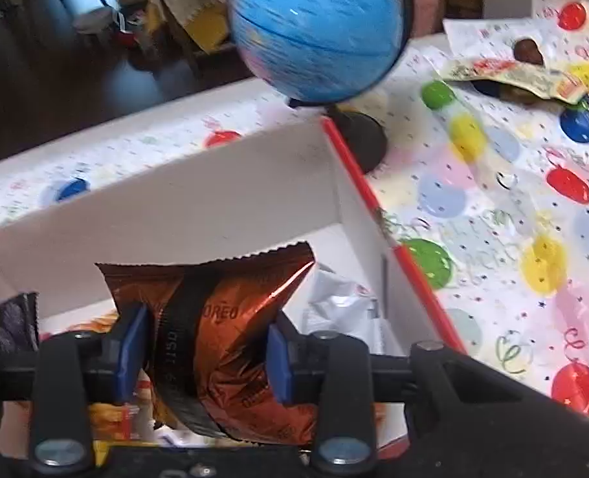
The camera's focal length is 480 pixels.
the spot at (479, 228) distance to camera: 37.7 cm.
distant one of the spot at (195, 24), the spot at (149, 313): The spot at (195, 24).
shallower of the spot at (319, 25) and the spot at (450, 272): The spot at (319, 25).
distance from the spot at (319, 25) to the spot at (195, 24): 176.9 cm.
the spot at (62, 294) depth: 37.3 cm.
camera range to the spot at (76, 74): 240.3 cm.
